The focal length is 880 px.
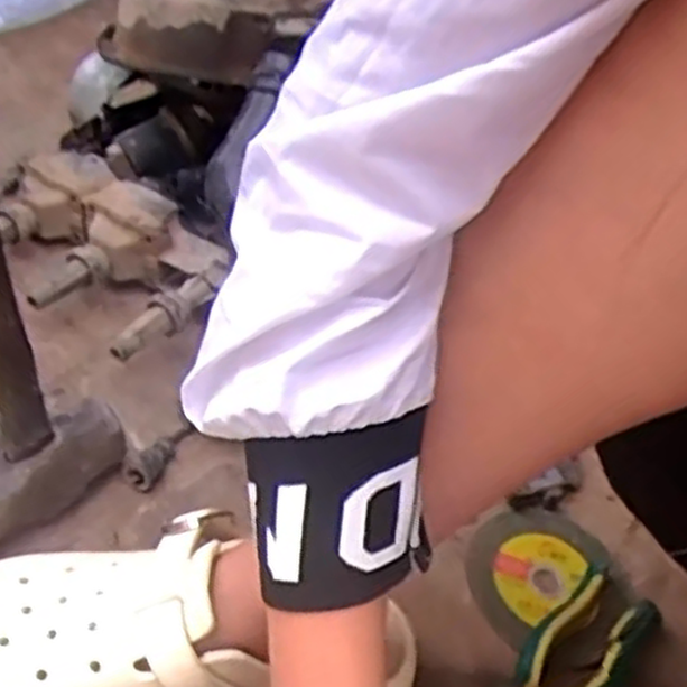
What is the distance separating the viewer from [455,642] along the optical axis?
21.22 inches

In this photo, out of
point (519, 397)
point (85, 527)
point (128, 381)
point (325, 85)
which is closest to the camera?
point (325, 85)

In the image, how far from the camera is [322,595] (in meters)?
0.309

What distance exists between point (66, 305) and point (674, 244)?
495 mm

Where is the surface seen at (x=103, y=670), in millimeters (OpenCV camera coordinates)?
(-111, 151, 413)

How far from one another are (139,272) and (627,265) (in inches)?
18.18

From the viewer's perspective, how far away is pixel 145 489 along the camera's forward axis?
55.3cm

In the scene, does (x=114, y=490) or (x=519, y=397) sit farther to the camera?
(x=114, y=490)

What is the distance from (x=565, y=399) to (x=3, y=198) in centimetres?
56.4

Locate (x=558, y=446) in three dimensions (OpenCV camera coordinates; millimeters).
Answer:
(80, 38, 339)

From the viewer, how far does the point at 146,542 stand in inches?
21.02

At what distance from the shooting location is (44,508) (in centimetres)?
51.6

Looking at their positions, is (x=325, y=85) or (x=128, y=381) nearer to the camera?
(x=325, y=85)

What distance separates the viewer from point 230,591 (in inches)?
16.39

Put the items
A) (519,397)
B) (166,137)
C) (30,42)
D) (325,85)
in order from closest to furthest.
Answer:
(325,85), (519,397), (166,137), (30,42)

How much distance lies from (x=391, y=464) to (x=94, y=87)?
56.6 centimetres

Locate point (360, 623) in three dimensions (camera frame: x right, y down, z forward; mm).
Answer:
(5, 95, 310)

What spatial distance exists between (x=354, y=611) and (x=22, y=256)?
1.581ft

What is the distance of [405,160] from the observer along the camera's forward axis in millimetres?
271

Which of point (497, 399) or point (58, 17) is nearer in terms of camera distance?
point (497, 399)

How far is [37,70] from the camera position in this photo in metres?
0.914

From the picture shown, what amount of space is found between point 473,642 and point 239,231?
33.1cm

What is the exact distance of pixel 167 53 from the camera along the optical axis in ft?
2.158
